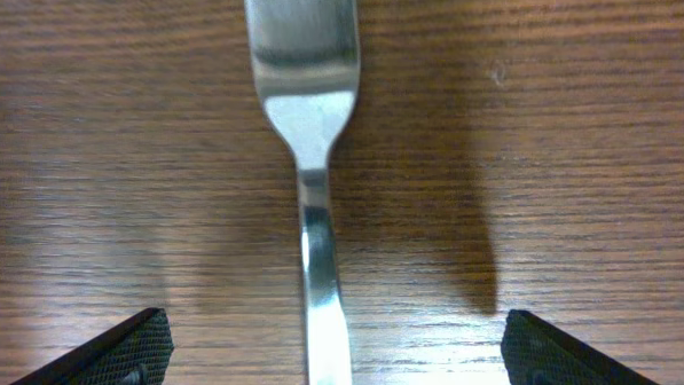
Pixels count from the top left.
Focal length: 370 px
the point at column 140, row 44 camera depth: 90 millimeters
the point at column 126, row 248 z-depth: 101 millimeters
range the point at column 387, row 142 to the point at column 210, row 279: 62 millimeters
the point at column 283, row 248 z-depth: 101 millimeters
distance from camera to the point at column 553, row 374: 75 millimeters
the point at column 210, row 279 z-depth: 103 millimeters
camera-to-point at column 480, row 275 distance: 103 millimeters
